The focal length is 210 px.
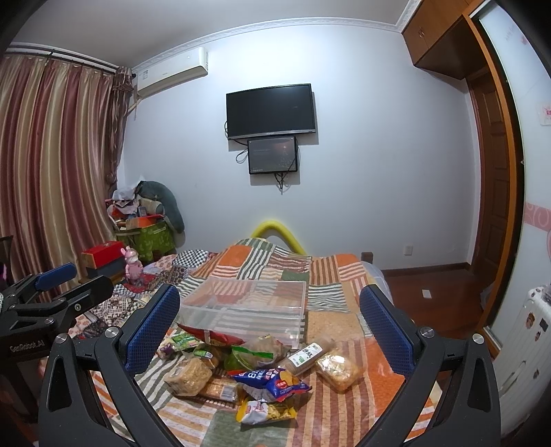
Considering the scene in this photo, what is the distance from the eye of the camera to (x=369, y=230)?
169.3 centimetres

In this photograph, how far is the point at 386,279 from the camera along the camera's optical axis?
67.14 inches

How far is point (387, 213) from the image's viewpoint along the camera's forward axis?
5.329 ft

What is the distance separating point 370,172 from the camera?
61.84 inches

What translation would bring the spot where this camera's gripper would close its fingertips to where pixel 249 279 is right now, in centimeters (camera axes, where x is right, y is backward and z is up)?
(-7.9, -68.3, -16.0)

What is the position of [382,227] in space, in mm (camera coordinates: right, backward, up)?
(983, -1664, 7)

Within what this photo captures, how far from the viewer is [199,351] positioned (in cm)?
30.7

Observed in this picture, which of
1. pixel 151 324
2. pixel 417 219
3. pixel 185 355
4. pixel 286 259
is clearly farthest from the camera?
pixel 417 219

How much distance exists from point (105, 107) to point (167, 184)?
47.57 inches

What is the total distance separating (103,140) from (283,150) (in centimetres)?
185.2

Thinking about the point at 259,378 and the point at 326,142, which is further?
the point at 326,142

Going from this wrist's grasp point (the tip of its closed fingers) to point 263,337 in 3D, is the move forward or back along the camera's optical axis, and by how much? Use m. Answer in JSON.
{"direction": "forward", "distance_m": 0.202}

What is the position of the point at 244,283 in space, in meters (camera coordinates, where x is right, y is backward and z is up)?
(-0.085, -0.722, -0.192)

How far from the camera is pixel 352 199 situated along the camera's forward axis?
1.654 meters

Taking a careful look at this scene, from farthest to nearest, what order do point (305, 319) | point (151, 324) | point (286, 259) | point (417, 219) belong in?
1. point (417, 219)
2. point (286, 259)
3. point (305, 319)
4. point (151, 324)

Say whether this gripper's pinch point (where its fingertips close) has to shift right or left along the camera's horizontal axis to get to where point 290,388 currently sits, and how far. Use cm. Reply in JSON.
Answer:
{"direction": "right", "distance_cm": 2.7}

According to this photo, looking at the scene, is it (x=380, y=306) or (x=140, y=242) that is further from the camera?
(x=140, y=242)

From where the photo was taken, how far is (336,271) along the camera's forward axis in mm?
819

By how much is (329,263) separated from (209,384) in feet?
2.390

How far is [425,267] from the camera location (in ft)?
5.456

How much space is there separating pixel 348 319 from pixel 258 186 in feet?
4.863

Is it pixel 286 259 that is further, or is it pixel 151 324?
pixel 286 259

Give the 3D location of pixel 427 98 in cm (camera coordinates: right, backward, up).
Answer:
(146.2, -127.4, 120.1)

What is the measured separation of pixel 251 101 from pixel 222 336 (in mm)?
1728

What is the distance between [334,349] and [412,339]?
334 millimetres

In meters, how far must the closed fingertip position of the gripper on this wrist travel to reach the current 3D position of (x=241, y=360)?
0.257

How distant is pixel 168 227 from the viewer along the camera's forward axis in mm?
1889
